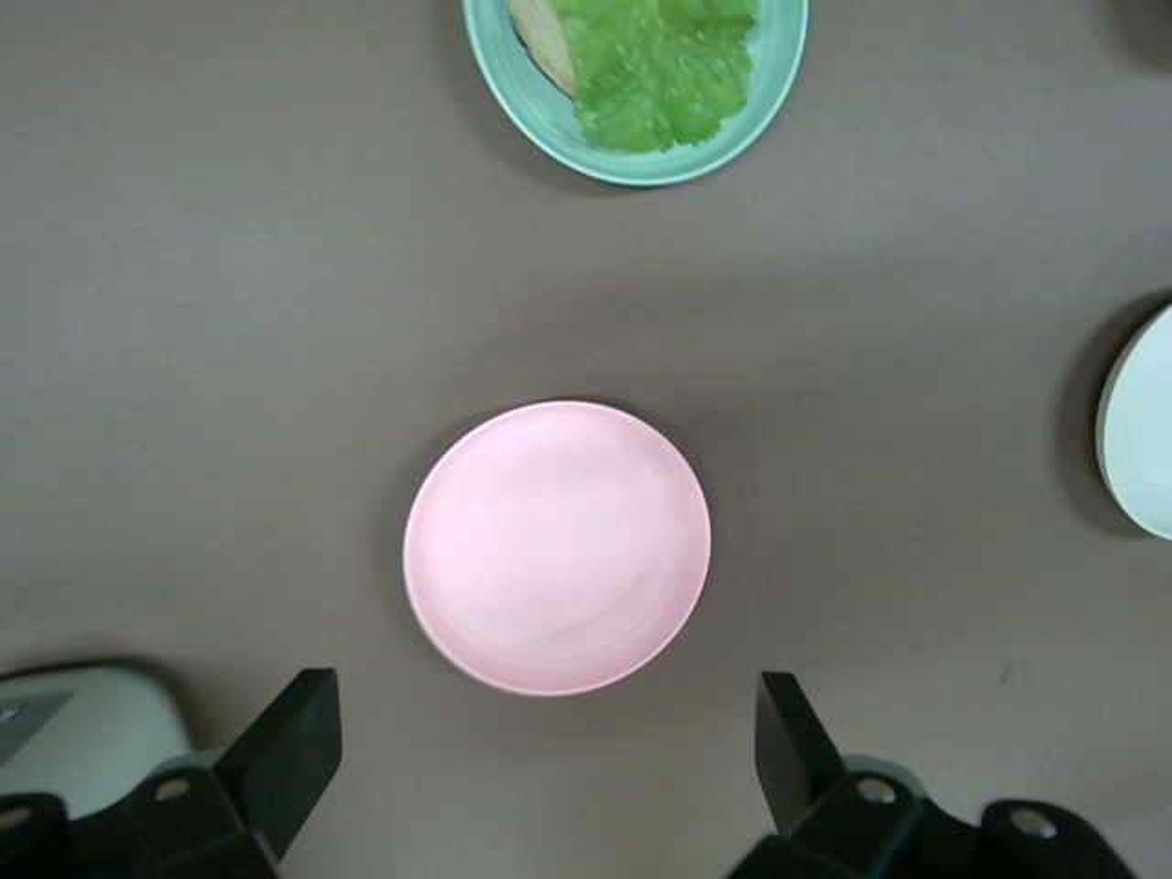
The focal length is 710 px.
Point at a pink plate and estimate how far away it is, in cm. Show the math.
Pixel: (559, 541)
Endpoints: (447, 658), (665, 440)
Apparent span = sqrt((665 - 447)^2 + (658 - 440)^2) = 308 px
Real span: about 20.0 cm
Depth = focal length * real span / apparent span = 710 * 20.0 / 308 = 46.1 cm
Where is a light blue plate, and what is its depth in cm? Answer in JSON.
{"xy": [531, 99], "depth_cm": 40.9}
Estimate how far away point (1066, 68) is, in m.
0.471
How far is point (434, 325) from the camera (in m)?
0.438
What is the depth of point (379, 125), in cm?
40.9
